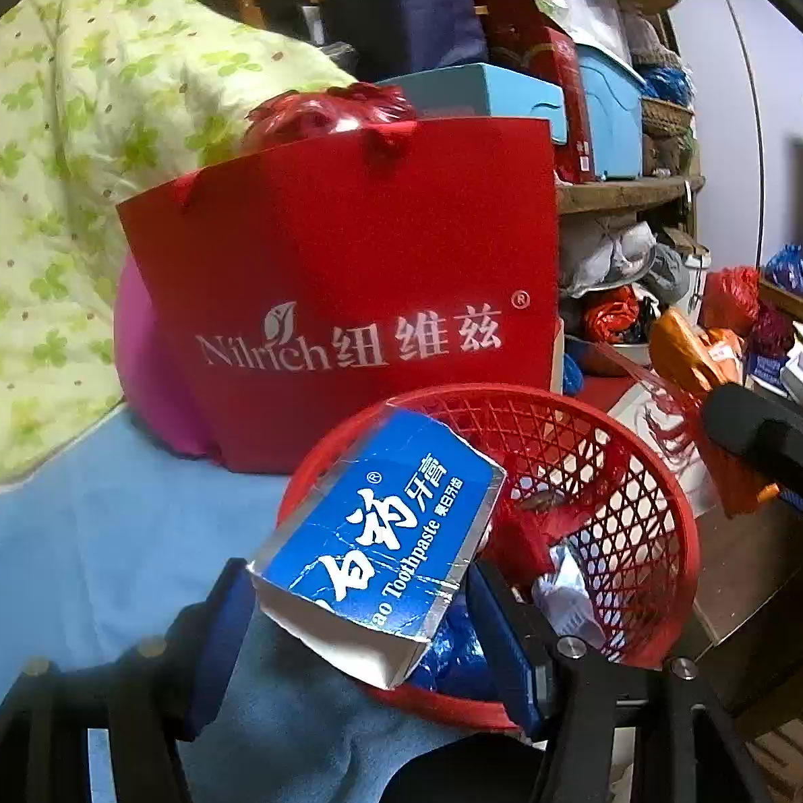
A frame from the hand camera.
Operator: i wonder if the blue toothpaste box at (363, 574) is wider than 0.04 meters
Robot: Yes
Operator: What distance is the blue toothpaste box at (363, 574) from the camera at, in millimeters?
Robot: 108 millimeters
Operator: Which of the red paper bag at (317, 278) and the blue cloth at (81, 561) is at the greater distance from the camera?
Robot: The blue cloth
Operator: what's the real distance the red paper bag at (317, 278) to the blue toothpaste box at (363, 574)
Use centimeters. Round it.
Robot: 20 centimeters
